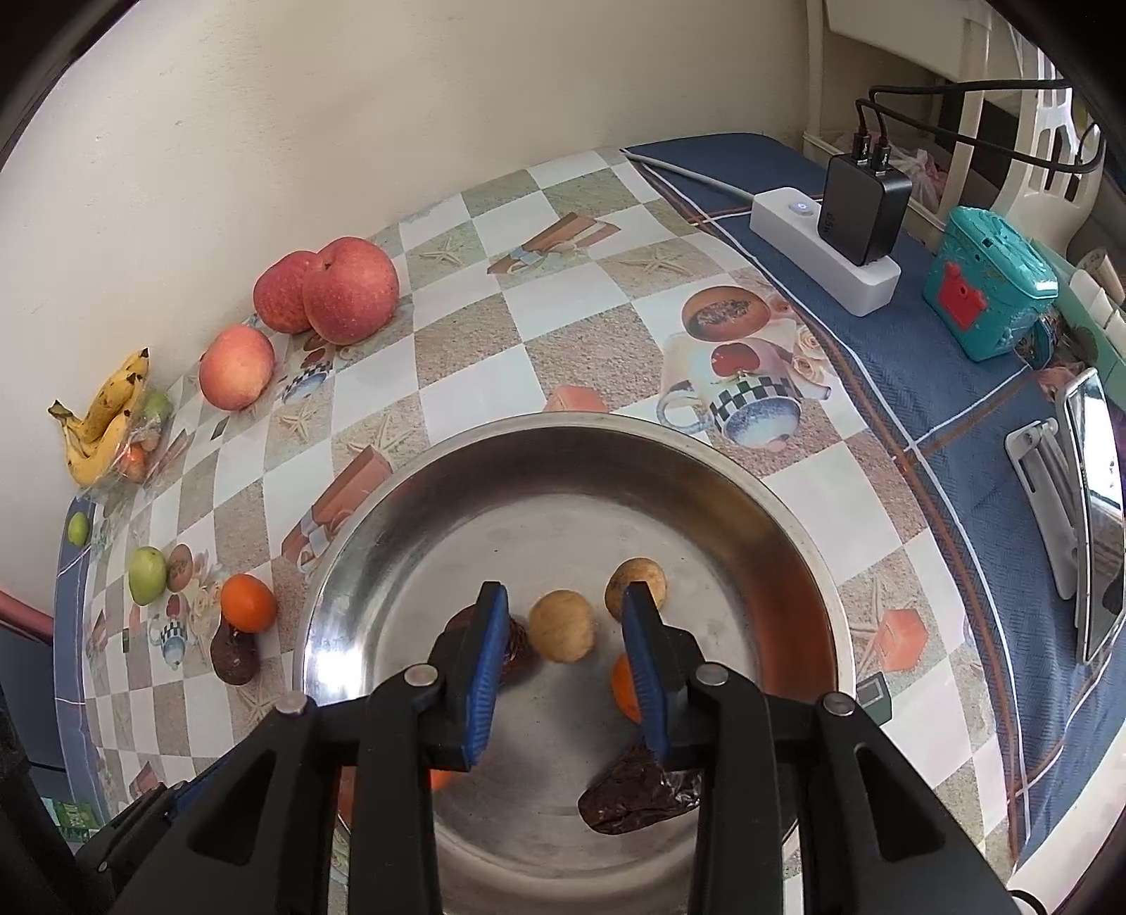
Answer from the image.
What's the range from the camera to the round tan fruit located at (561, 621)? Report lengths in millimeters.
153 mm.
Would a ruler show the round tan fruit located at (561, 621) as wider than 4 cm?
No.
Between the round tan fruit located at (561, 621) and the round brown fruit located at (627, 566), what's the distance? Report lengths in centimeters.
3.7 cm.
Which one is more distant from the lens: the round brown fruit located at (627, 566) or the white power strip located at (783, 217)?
The white power strip.
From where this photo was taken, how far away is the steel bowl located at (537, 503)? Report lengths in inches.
8.1 in.
